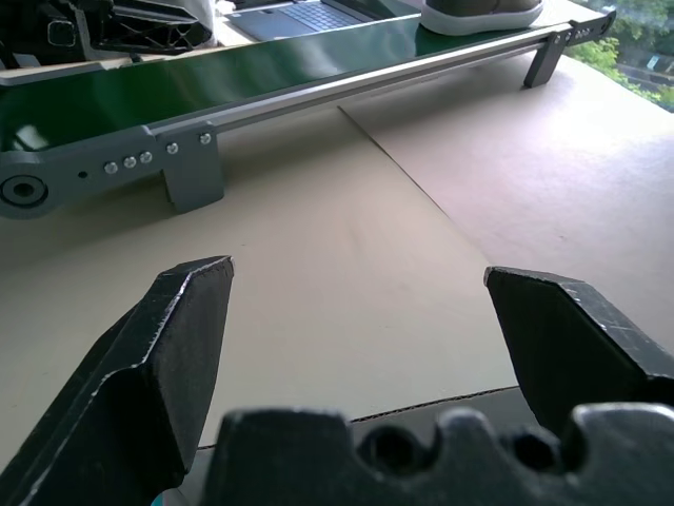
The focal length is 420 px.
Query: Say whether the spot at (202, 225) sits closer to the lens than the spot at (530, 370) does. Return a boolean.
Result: False
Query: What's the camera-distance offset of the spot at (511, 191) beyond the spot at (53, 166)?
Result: Roughly 13.0 centimeters
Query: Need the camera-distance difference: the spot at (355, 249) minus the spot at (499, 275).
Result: Roughly 18.5 centimeters
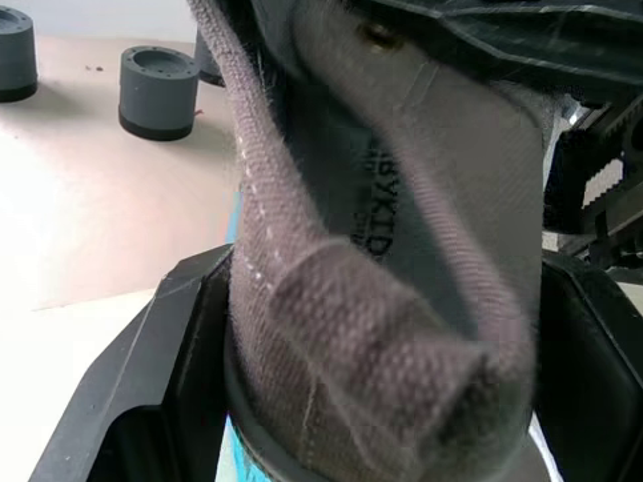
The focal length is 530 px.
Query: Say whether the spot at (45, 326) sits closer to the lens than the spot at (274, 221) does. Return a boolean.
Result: False
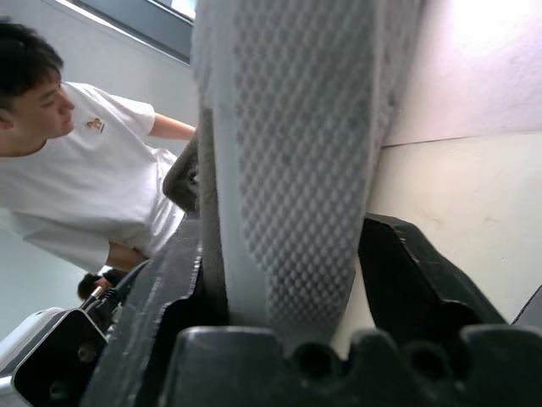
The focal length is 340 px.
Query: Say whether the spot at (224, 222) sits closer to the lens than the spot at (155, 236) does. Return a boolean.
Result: True
